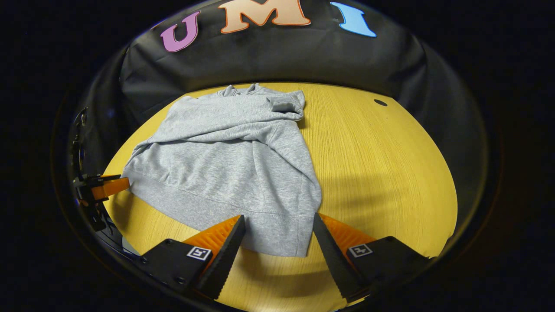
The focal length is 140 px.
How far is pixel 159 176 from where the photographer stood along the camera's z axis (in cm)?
18.7

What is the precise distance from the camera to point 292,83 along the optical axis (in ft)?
1.616

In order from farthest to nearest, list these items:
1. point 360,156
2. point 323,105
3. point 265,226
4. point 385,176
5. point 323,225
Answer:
point 323,105 > point 360,156 > point 385,176 > point 265,226 > point 323,225

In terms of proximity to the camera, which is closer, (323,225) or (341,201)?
(323,225)

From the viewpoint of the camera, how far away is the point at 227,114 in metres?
0.278

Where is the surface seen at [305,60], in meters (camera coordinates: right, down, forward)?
(0.110, -0.450, 0.415)

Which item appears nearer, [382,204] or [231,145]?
[382,204]

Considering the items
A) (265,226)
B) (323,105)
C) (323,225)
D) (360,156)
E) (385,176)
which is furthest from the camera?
(323,105)

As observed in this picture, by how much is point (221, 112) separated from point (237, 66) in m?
0.392

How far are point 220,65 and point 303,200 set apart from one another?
0.698 metres

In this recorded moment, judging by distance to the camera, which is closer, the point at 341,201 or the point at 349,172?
the point at 341,201

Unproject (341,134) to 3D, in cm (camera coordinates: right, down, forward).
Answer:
(12.4, -5.6, 24.8)

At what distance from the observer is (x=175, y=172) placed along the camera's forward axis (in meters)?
0.194

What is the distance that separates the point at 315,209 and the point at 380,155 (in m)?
0.169

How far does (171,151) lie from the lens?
23.4 centimetres

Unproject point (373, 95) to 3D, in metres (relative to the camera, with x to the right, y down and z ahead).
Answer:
(0.401, -0.302, 0.419)

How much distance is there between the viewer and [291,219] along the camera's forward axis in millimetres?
147

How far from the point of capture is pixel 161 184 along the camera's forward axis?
0.579 feet

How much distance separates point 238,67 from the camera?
0.472 metres

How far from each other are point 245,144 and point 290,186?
0.116 metres

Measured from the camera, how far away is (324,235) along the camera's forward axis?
0.331 feet

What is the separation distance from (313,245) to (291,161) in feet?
0.432

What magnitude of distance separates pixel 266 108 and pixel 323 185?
20.4 centimetres
